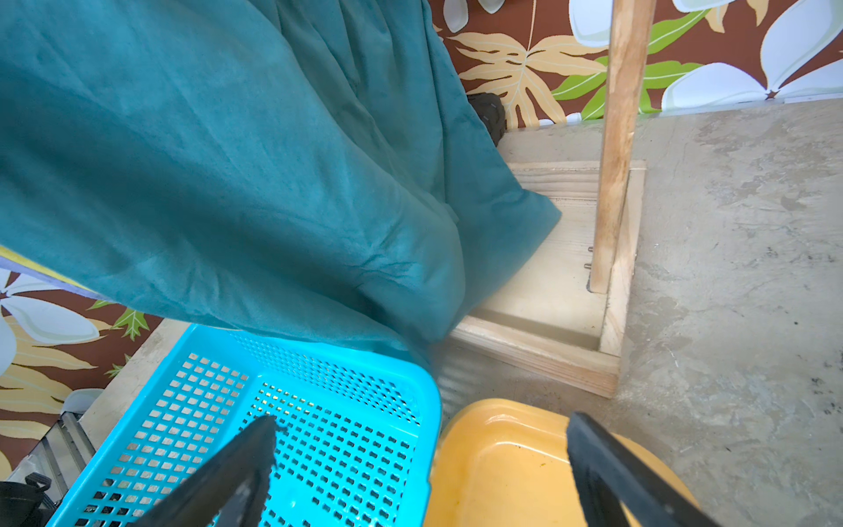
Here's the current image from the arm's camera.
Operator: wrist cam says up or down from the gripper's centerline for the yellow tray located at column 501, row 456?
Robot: down
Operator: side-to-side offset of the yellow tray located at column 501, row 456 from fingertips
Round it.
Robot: right 7 centimeters
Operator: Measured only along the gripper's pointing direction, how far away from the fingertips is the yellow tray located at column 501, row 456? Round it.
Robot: 10 centimeters
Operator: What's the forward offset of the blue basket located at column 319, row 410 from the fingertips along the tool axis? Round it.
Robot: 18 centimeters
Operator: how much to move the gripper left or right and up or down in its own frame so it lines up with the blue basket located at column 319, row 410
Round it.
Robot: left 12 centimeters; down 22 centimeters
